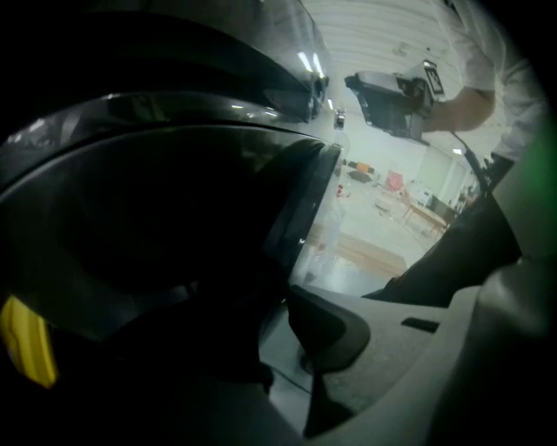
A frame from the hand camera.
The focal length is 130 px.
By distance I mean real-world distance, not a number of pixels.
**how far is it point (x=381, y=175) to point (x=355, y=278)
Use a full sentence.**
Measured in 3D, the distance from point (x=381, y=175) to point (x=355, y=278) is 6.18 m.

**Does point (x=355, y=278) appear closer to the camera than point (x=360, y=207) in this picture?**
yep

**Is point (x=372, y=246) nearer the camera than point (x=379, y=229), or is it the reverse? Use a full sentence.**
Looking at point (x=372, y=246) and point (x=379, y=229), what sits nearer the lens is point (x=372, y=246).

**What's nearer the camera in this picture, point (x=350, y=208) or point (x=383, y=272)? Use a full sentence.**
Measured from the camera, the closer of point (x=350, y=208) and point (x=383, y=272) is point (x=383, y=272).

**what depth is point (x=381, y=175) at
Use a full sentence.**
The estimated depth of point (x=381, y=175) from the camera is 4.80 m.

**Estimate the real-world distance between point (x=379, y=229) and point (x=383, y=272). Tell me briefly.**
As the crow flies, point (x=379, y=229) to point (x=383, y=272) is 1.16 m.

